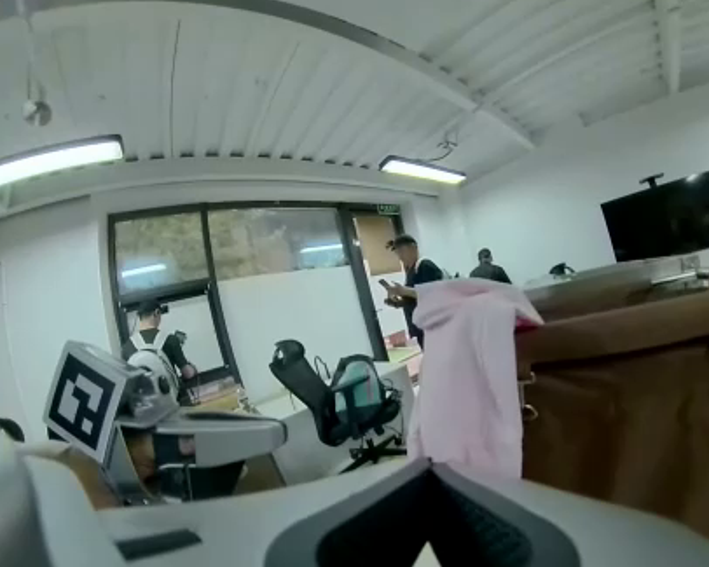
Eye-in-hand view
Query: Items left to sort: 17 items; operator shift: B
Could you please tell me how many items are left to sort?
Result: 17 items
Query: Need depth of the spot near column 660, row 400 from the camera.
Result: 0.12 m
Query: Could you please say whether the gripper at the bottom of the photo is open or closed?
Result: It looks closed.
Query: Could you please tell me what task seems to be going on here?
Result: The robot seems to be handling a pink cloth that hangs by a brown fabric-covered container.
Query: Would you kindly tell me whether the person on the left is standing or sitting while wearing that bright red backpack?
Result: Standing, but the backpack is white.
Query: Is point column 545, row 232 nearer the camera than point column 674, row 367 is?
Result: No
